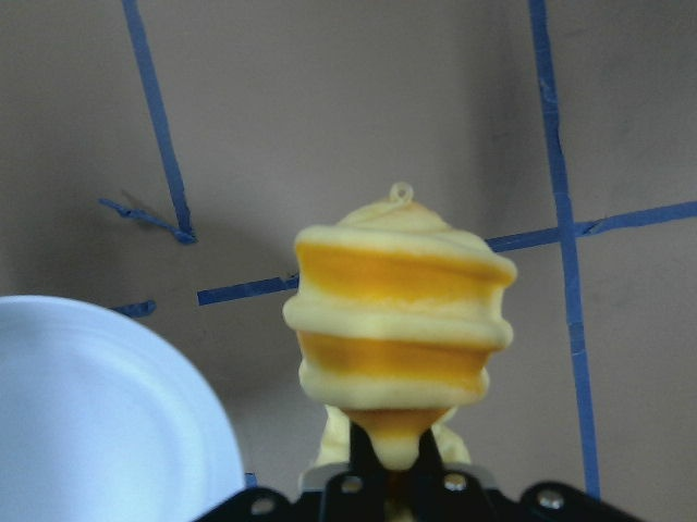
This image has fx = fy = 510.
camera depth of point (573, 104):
31.3 cm
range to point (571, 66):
30.9 cm
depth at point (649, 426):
35.5 cm
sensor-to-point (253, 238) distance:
33.8 cm
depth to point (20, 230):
34.4 cm
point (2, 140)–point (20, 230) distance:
6.0 cm
